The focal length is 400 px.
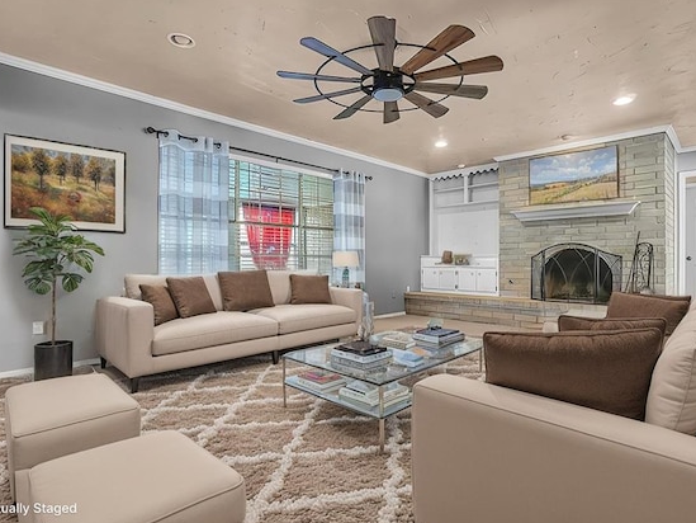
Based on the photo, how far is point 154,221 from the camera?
3952 mm

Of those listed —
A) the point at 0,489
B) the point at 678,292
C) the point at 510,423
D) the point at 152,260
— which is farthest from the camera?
the point at 678,292

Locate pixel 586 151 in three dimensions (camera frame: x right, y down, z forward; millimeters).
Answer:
(3075, -1413, 5045)

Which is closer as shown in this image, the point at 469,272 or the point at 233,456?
the point at 233,456

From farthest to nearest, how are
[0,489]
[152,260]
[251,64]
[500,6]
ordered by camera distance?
[152,260]
[251,64]
[500,6]
[0,489]

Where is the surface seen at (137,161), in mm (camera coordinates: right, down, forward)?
(-1955, -928, 3853)

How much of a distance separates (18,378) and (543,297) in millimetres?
5755

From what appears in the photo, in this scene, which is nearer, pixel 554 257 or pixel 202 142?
pixel 202 142

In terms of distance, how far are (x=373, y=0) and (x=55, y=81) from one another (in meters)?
2.75

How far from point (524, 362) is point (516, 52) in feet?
8.55

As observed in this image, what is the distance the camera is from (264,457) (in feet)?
6.32

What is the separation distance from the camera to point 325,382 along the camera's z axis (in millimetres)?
2469

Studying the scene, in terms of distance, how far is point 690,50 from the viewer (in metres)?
2.79

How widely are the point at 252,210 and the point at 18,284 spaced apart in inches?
89.8

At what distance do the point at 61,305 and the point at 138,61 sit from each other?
2.06 metres

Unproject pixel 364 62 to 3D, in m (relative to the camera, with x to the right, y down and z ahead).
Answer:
(0.13, -1.52, 3.08)

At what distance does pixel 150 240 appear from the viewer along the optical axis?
12.9ft

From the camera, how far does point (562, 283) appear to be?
17.7 ft

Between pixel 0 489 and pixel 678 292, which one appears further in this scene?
pixel 678 292

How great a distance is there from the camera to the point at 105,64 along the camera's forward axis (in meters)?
3.25

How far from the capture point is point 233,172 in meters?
4.67

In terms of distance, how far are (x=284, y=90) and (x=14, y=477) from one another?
323 cm

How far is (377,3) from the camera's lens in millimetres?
2381
